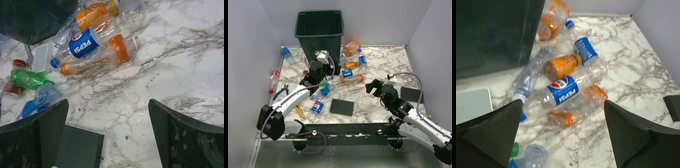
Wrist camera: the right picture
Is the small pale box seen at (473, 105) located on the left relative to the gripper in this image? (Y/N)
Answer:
Y
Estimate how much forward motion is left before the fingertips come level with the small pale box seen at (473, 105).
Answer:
8 cm
